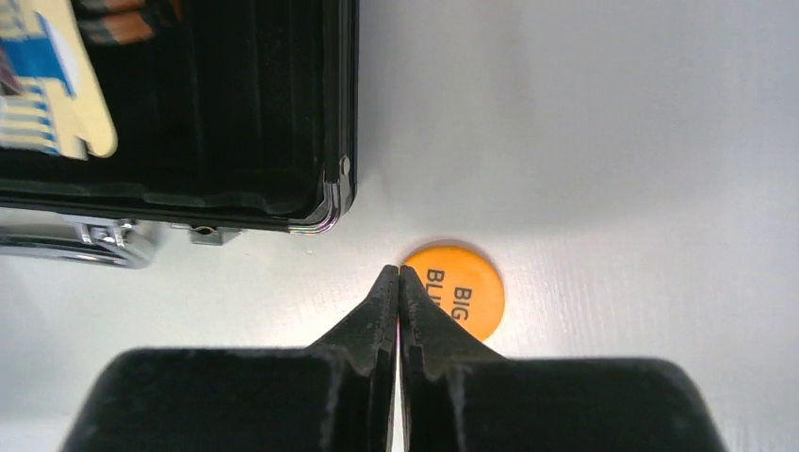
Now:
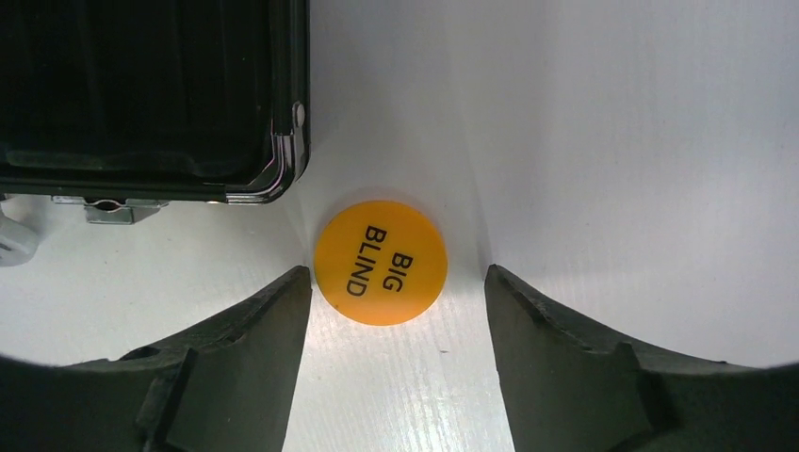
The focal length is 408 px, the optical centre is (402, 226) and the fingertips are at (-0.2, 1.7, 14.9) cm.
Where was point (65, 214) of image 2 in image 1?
[174, 232]
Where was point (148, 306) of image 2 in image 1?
[229, 306]
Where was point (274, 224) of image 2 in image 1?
[328, 247]
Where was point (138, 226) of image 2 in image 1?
[225, 246]
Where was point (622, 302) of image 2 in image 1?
[659, 332]
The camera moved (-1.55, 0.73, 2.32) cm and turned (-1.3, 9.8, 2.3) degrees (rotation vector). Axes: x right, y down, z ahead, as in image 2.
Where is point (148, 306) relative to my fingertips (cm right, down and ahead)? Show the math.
In image 1: (229, 306)
Lens distortion: small
Without the rotation = (229, 306) rotated by (1.3, -9.8, -2.3) degrees = (144, 312)
Shift in y = 312 - 306 = 6 px, too small to triangulate
Depth ~ 15.6 cm
Right of the camera ~ -9.9 cm
Down from the camera ~ 3.1 cm
Offset = (right, down, depth) - fingertips = (-9.9, 3.1, 15.6) - (-0.2, 1.7, 14.9) = (-9.7, 1.4, 0.7) cm
Between the fingers? no
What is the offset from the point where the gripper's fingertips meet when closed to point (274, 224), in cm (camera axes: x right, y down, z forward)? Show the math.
In image 1: (328, 247)
Lens distortion: small
Without the rotation = (328, 247) rotated by (1.3, -9.8, -2.3) degrees = (254, 243)
Shift in x = 254 - 274 = -20 px
Pixels from centre = 254 - 402 = -148 px
Depth = (focal length * move right - pixels from centre * move ahead) / shift = (408 * (-1.55) - (-148) * 2.32) / (-20) = (-632.4 - (-343.36)) / (-20) = -289.04 / (-20) = 14.5 cm
Right of the camera = (x - centre x) * depth / focal length = (274 - 402) * 14.5 / 408 = -4.5 cm
Down from the camera = (y - centre y) * depth / focal length = (224 - 226) * 14.5 / 408 = -0.1 cm
Offset = (right, down, depth) - fingertips = (-4.5, -0.1, 14.5) - (-0.2, 1.7, 14.9) = (-4.3, -1.8, -0.4) cm
Between the fingers? maybe
